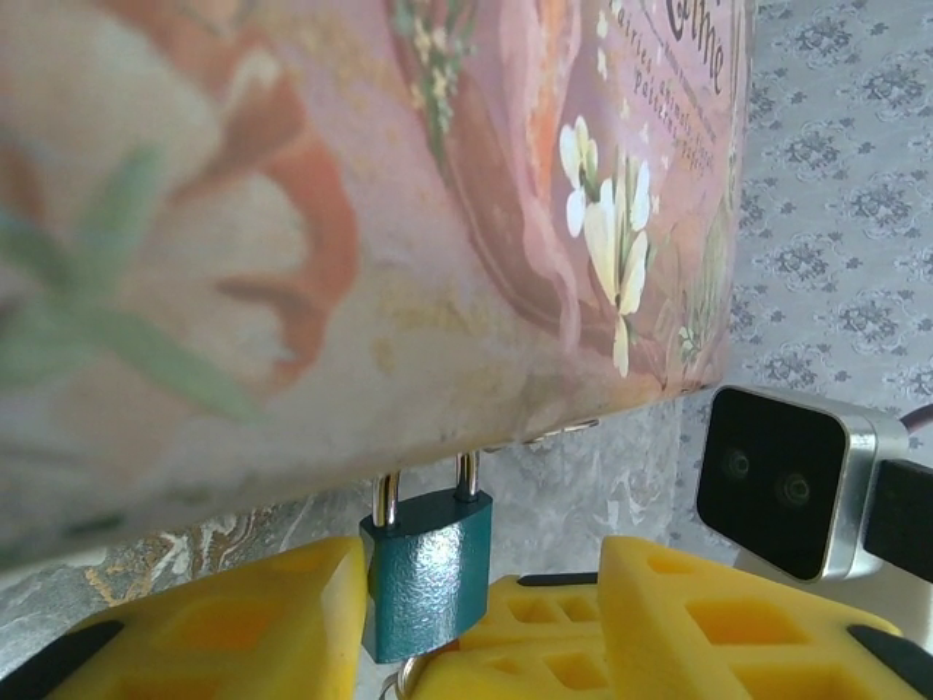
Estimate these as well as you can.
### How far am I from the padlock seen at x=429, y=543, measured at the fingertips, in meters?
0.009 meters

